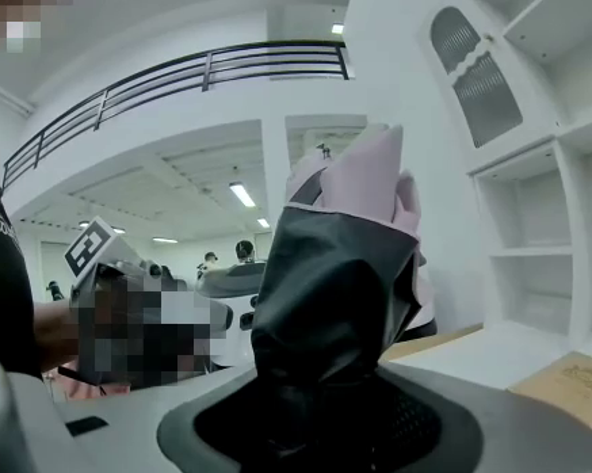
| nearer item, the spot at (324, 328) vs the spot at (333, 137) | the spot at (324, 328) |
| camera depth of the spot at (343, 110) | 1.82 metres |
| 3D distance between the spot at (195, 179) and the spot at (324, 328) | 3.56 metres |
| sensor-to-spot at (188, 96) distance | 1.79 metres |
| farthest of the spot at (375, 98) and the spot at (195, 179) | the spot at (195, 179) |
